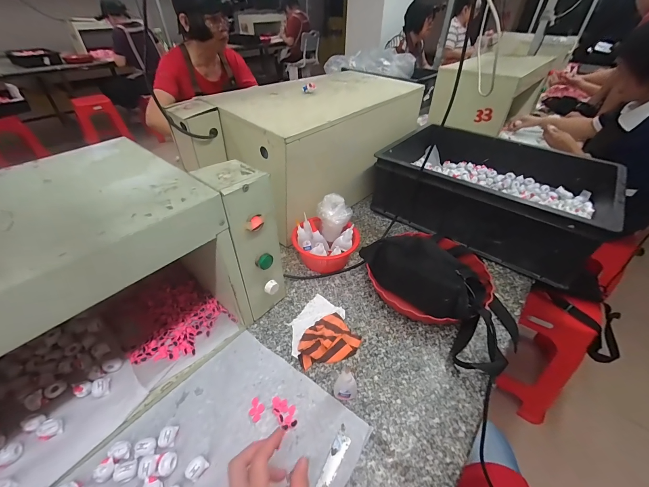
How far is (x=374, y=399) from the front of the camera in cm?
45.6

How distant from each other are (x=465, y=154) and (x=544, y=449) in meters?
1.052

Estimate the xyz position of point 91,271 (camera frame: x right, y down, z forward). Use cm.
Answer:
(-23.0, 2.8, 28.6)

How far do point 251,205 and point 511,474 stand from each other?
2.089 ft

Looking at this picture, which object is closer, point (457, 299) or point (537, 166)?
point (457, 299)

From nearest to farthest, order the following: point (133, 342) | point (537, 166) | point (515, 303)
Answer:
point (133, 342)
point (515, 303)
point (537, 166)

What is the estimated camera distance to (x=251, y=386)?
0.468 m

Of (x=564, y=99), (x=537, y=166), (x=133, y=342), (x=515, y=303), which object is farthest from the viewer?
(x=564, y=99)

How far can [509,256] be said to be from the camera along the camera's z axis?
670 millimetres

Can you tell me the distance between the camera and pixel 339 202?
0.657 meters

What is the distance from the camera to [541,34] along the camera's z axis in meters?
1.393

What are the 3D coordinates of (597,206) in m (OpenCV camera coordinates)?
(0.666, -0.090, 0.705)

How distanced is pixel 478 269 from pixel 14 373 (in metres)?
0.841

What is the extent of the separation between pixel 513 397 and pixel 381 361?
3.065ft

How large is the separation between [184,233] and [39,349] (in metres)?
0.368

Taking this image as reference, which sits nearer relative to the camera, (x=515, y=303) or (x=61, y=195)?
(x=61, y=195)

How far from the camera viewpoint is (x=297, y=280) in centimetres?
64.6

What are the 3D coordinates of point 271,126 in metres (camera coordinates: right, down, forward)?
(-0.105, -0.232, 0.572)

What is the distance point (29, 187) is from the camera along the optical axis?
0.376 m

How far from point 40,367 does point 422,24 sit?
2.920 m

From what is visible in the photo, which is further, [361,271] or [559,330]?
[559,330]

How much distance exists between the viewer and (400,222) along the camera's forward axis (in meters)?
0.813

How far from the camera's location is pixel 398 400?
1.495 feet
